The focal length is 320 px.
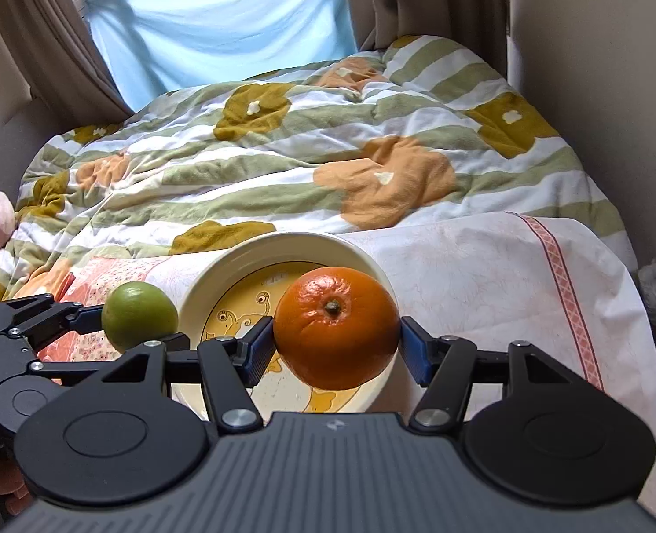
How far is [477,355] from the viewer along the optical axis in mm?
88

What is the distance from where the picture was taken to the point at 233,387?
0.072 metres

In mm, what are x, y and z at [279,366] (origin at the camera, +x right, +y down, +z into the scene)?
(-41, 85, 267)

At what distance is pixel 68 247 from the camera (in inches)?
30.04

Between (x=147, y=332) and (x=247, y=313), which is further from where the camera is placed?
(x=247, y=313)

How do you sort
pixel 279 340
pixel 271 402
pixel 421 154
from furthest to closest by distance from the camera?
pixel 421 154 → pixel 271 402 → pixel 279 340

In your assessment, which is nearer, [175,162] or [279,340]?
[279,340]

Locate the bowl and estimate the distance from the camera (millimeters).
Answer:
[286, 244], 315 millimeters

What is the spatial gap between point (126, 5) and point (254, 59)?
2.311ft

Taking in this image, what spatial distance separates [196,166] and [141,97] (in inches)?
38.71

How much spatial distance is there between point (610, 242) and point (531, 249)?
310 millimetres

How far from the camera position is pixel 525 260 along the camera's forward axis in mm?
275

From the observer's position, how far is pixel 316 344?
0.379ft

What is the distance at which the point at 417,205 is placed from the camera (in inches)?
23.34

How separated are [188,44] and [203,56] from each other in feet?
0.308

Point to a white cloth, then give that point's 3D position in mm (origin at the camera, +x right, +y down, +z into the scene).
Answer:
(484, 273), at (145, 8, 282)

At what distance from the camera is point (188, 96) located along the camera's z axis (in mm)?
995

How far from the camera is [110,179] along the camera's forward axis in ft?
2.815

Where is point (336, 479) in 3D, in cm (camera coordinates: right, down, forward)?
(0.1, 3.4, 4.4)
